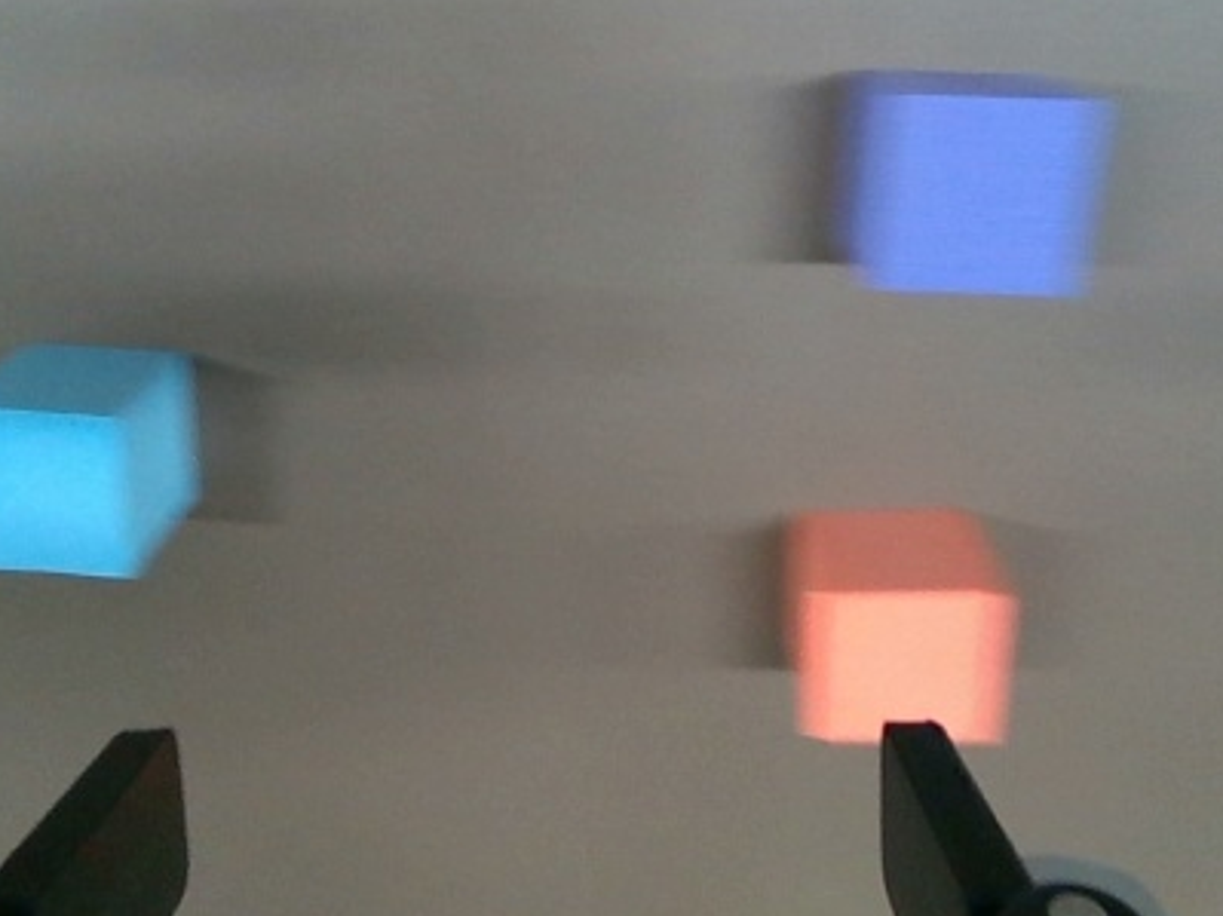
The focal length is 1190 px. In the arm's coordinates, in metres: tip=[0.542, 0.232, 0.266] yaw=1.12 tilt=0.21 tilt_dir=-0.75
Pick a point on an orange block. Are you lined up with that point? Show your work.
Orange block: pixel (899, 623)
Going straight down, the gripper lands at: (622, 243)
Gap right in the image ≈ 0.095 m
Gap up in the image ≈ -0.116 m
Image right, in the arm's axes = (cos(yaw), sin(yaw)) = (cos(1.12), sin(1.12)) = (0.436, 0.900)
Image up, in the arm's axes = (-sin(yaw), cos(yaw)) = (-0.900, 0.436)
Move = gap right * image right + gap up * image up = 0.095 * (0.436, 0.900) + (-0.116) * (-0.900, 0.436) = (0.146, 0.035) m
Target = tip + move = (0.542, 0.232) + (0.146, 0.035) = (0.688, 0.267) m
Distance to move = sqrt(0.146^2 + 0.035^2) = 0.150 m
Lined up (within 0.02 m)? 0.150 >= 0.02, so no
